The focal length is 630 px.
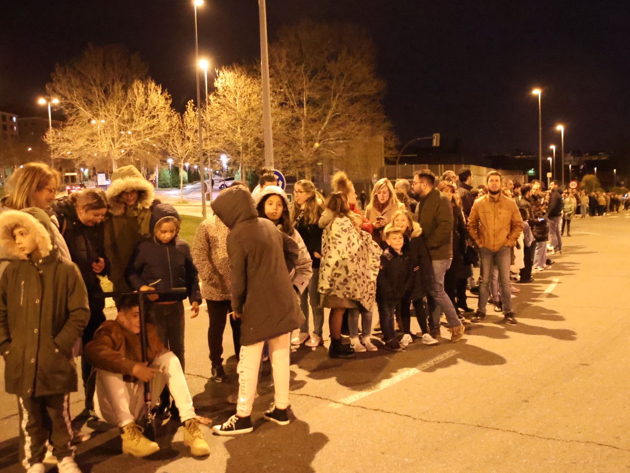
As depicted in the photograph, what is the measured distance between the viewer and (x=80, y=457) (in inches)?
184

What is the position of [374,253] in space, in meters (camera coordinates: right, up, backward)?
(0.67, -0.19, -7.03)

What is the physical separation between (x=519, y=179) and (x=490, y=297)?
3610cm

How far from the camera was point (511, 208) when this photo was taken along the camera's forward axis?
8540 millimetres

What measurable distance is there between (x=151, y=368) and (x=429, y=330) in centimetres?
421

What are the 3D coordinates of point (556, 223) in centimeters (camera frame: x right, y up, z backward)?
(669, 36, -1727)

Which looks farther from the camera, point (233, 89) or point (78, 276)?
point (233, 89)

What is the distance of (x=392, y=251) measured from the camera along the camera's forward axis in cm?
727

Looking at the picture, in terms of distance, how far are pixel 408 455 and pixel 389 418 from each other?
724 millimetres

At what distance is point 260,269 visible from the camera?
189 inches

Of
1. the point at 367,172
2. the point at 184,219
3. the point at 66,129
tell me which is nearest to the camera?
the point at 184,219

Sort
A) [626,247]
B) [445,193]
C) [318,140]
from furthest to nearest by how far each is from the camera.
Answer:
[318,140] → [626,247] → [445,193]

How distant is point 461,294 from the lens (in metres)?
9.54

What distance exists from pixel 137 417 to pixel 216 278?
4.98 ft

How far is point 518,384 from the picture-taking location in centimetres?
598

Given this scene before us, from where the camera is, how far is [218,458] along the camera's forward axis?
4.55m

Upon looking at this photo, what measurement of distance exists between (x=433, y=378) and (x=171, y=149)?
38706 mm

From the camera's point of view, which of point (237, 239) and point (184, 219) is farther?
point (184, 219)

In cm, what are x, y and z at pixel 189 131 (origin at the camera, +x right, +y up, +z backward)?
(-795, 663, -4001)

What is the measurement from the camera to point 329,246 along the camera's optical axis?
693 centimetres

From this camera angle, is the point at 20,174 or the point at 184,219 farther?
the point at 184,219

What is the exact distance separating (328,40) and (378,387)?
3705 centimetres

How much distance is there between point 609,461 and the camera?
168 inches
